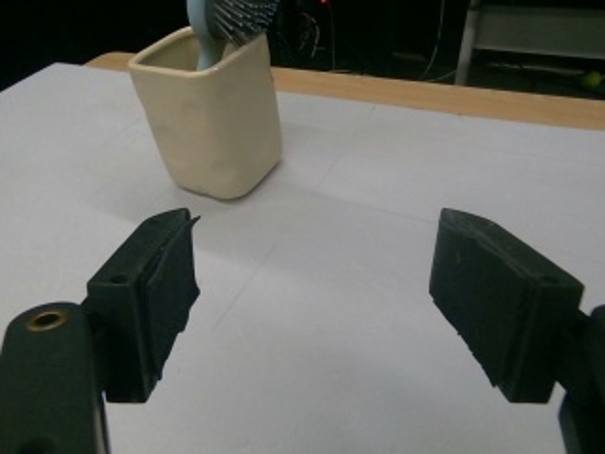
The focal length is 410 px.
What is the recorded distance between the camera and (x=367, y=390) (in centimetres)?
20.7

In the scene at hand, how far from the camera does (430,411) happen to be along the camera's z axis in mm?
197

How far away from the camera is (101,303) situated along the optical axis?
68mm

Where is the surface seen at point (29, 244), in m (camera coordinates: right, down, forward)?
(-0.216, 0.014, 0.312)

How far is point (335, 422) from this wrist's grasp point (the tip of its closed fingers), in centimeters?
12.2

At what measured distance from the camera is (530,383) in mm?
76

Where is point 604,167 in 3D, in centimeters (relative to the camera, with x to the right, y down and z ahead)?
(22.1, -4.4, 31.2)

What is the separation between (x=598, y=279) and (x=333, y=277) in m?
0.151

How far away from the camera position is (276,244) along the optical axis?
0.286 meters

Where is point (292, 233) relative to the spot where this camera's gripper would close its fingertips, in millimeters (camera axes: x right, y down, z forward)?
(-11, -2, 181)

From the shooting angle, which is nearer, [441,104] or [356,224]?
[356,224]

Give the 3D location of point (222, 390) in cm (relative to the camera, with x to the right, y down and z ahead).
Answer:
(-4.2, 8.6, 21.3)

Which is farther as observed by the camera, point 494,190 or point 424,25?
point 424,25

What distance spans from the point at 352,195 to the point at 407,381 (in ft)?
0.488

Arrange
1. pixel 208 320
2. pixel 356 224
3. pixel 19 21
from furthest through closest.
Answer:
pixel 19 21 > pixel 356 224 > pixel 208 320

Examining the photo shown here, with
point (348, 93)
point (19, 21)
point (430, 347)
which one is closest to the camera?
point (430, 347)

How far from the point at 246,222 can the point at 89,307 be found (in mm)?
239

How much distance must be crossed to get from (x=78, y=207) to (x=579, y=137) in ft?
1.373

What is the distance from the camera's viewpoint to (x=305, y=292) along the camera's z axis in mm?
255

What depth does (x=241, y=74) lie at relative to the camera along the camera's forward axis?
27.1 centimetres

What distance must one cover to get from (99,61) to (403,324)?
66.9cm

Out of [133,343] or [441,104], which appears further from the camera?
[441,104]

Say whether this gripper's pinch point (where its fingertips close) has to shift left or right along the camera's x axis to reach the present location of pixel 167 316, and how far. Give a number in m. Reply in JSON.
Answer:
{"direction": "left", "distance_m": 0.030}

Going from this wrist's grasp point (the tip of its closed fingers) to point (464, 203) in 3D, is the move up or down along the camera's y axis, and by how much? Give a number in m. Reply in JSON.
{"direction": "up", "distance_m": 0.023}

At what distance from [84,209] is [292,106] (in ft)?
0.744

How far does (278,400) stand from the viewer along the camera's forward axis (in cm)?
20.7

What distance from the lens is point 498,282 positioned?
8.0 centimetres
